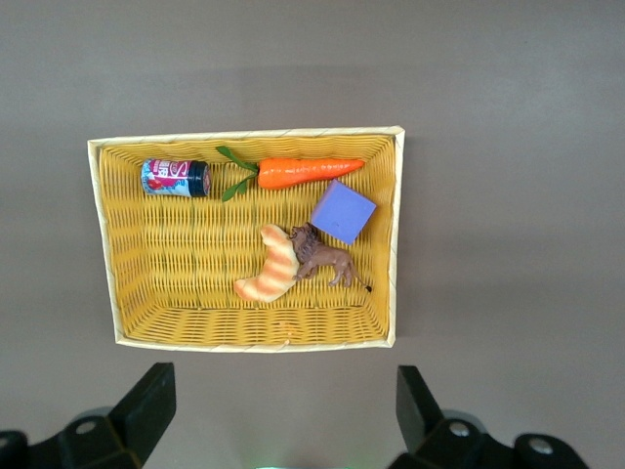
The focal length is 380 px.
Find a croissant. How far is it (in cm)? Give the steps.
Pixel: (266, 287)
Opposite edges: (255, 300), (287, 236)
Span in pixels = sqrt((287 - 255)^2 + (300 - 236)^2) = 72 px
True span: about 10.2 cm
Distance from the camera = focal length * true span / span in pixels = 380 * 10.2 / 72 = 53.8 cm
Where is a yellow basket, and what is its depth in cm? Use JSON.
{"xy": [177, 251], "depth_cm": 55.2}
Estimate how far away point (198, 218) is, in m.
0.541
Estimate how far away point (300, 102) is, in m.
0.511
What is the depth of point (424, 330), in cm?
57.7
